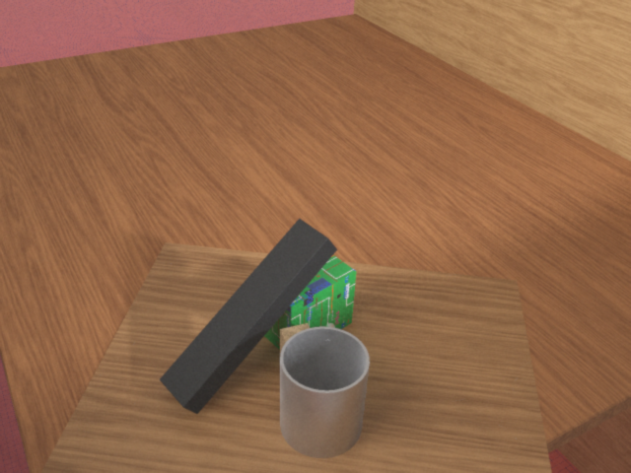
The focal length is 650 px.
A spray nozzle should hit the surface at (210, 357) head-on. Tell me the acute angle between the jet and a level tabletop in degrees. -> 56 degrees
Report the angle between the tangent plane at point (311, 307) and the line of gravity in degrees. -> 0 degrees
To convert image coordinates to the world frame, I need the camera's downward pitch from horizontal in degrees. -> 36 degrees
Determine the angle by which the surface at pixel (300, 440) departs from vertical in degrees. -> 0 degrees
